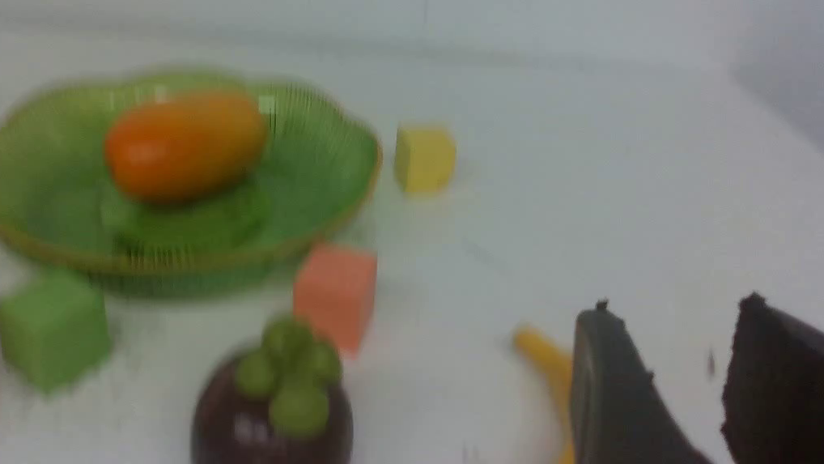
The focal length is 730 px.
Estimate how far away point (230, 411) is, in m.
0.274
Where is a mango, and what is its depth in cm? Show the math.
Location: (184, 145)
Endpoints: (109, 165), (267, 129)
Apparent size = sqrt((267 - 109)**2 + (165 - 129)**2) = 162 px
Actual size ~ 10.6 cm
Distance from the camera = focal length * actual size / apparent size = 730 * 10.6 / 162 = 47.8 cm
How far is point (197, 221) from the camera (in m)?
0.467
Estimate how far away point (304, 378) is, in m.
0.277
